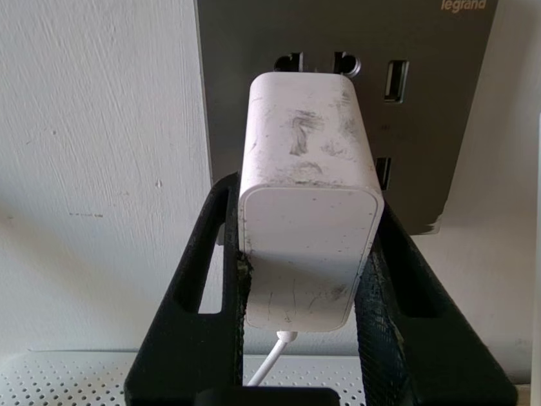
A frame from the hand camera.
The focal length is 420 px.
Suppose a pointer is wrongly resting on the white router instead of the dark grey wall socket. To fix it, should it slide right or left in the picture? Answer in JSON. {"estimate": "right"}
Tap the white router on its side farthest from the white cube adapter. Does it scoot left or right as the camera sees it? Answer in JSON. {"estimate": "right"}
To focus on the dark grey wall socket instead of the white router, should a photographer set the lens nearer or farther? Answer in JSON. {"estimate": "nearer"}
